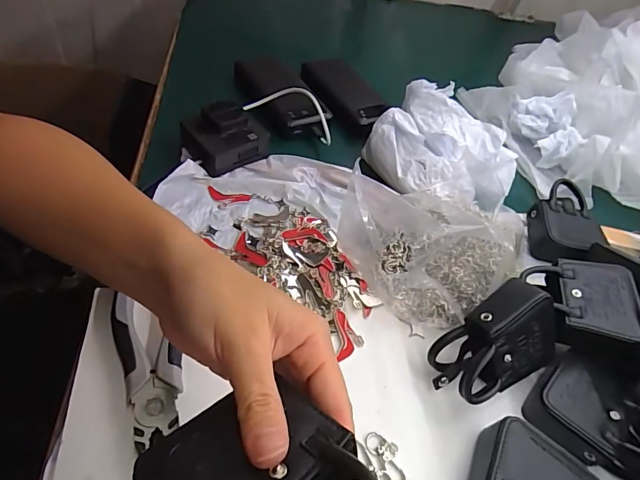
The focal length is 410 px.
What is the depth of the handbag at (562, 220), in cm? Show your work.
Endpoints: (549, 192), (585, 257)
Actual size ≈ 8.4 cm
Apparent size = √((585 − 549)² + (257 − 192)²) = 74 px
Depth = focal length × actual size ÷ apparent size = 410 × 8.4 ÷ 74 = 46.5 cm
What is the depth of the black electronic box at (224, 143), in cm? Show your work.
Endpoints: (183, 150), (256, 120)
Actual size ≈ 8.9 cm
Apparent size = √((256 − 183)² + (150 − 120)²) = 79 px
Depth = focal length × actual size ÷ apparent size = 410 × 8.9 ÷ 79 = 46.2 cm
